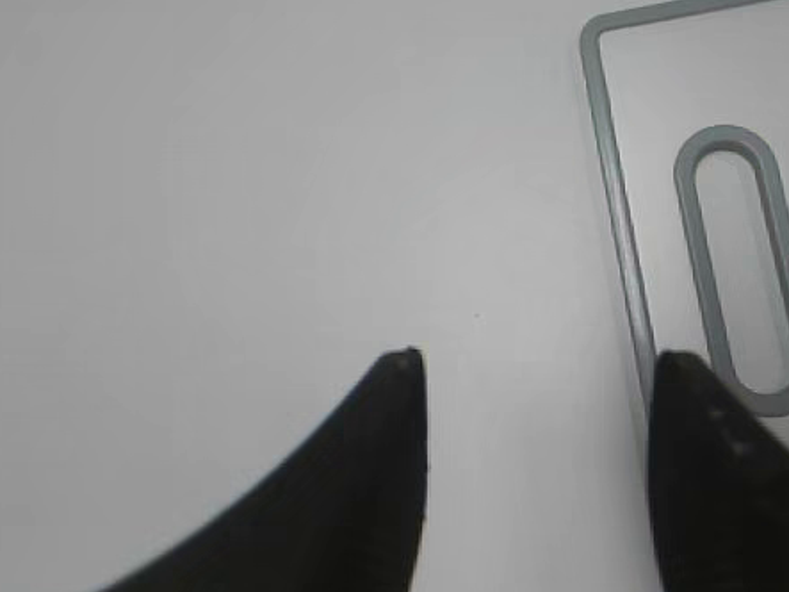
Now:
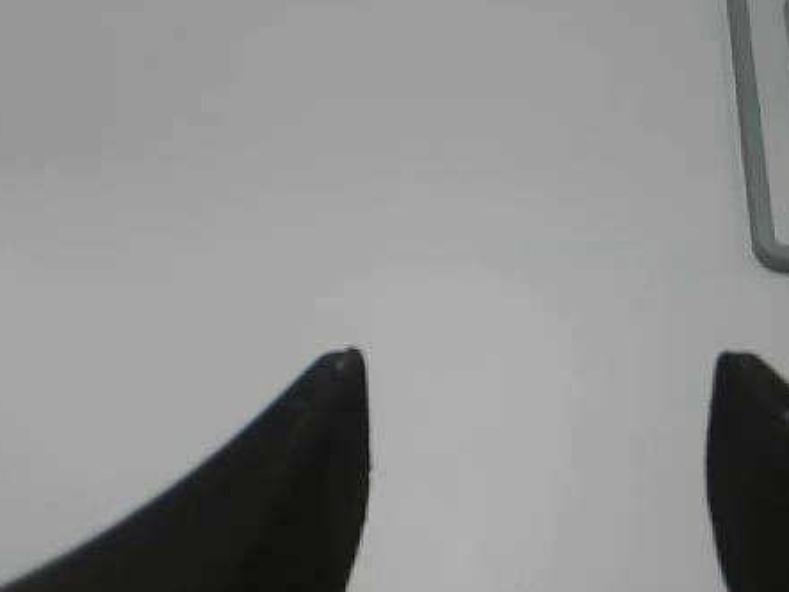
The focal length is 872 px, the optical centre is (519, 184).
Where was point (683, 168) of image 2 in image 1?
[576, 459]
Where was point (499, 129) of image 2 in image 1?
hidden
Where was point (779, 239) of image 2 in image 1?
hidden
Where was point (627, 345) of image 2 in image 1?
out of view
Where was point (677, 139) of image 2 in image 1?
[564, 414]
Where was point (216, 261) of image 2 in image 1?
out of view
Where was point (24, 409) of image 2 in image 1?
out of view
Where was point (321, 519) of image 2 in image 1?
on the gripper
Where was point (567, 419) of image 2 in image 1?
out of view
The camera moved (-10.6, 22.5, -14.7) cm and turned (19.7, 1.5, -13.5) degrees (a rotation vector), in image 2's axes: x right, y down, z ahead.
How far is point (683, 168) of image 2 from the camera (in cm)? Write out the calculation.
In image 1: (576, 459)
Lens distortion: small
Corrected for the turn = (576, 459) rotated by (-19.7, -1.5, 13.5) degrees = (443, 847)
Shift in y = 847 - 168 = 679 px
Pixels from centre = 847 - 184 = 663 px
Depth = (focal length · move down - pixels from centre · move ahead) / shift = (872 · 22.5 - 663 · (-14.7)) / 679 = (19620 - (-9746.1)) / 679 = 29366.1 / 679 = 43.2 cm
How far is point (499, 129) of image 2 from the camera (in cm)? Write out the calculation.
In image 1: hidden, so can't triangulate
Depth by eye ≈ 44.9 cm
